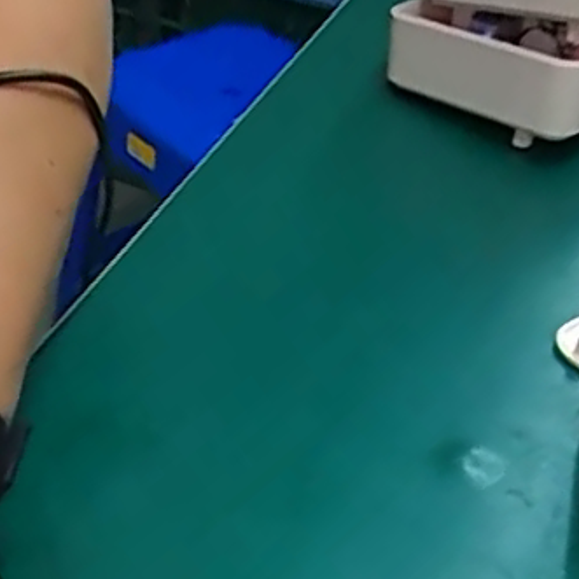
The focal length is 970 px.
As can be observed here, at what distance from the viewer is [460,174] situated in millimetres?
560

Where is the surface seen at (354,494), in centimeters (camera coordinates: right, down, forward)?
(2.4, 7.7, 35.8)

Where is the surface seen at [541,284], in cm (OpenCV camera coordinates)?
(12.5, -0.1, 49.5)

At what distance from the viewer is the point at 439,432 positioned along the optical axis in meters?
0.388

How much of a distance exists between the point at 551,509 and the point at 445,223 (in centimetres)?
21.8

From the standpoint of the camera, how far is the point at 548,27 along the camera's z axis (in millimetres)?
546

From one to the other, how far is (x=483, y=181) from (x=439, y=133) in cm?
4.3

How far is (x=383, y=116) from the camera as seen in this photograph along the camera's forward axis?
0.599 metres

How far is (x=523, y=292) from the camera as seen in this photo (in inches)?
19.34

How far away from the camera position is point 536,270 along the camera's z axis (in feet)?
1.647

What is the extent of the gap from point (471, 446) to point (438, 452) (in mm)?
13

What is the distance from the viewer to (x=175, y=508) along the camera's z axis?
0.349m

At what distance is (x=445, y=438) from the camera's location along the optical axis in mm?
382

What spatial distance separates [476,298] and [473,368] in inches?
2.72

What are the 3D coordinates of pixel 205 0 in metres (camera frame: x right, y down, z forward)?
(-0.125, -0.416, 1.484)

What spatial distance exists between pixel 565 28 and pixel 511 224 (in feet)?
0.341

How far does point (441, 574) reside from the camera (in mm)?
325
